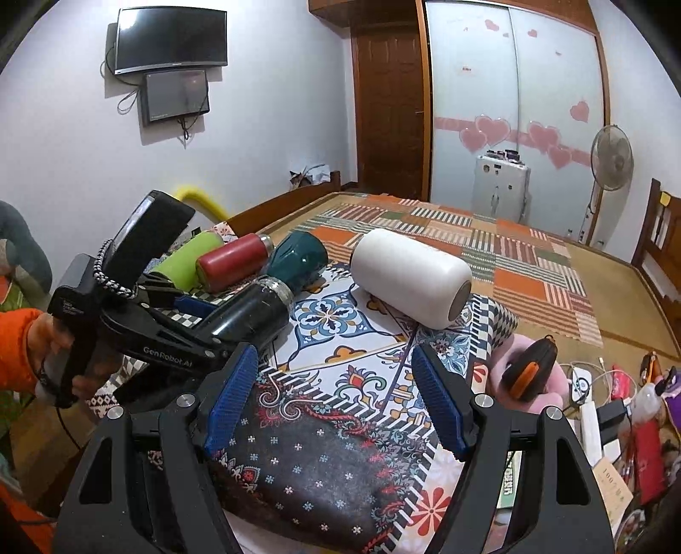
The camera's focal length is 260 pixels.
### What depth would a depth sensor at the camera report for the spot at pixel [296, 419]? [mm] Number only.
199

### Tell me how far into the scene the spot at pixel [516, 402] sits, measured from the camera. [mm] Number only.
298

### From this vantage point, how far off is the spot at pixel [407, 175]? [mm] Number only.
2575

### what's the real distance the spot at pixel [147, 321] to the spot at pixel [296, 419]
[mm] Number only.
141

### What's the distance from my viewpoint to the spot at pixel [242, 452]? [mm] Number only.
169

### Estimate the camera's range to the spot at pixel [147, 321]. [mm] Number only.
133

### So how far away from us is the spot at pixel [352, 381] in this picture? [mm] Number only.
234

